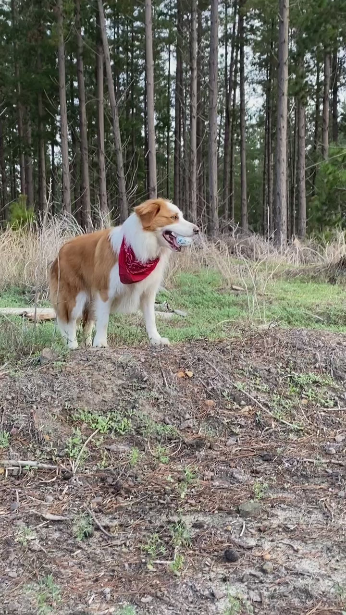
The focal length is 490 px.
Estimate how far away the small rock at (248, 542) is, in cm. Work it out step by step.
Endpoints: (237, 543), (256, 543)
Actual size ~ 7.9 cm
Size in pixels = 256 - 237 = 19 px
Distance from the camera = focal length * actual size / size in pixels = 490 * 7.9 / 19 = 203.7 cm
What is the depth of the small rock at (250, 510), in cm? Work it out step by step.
Endpoints: (238, 508), (261, 508)
Actual size ~ 10.7 cm
Size in pixels = 261 - 238 = 23 px
Distance from the camera = focal length * actual size / size in pixels = 490 * 10.7 / 23 = 228.0 cm
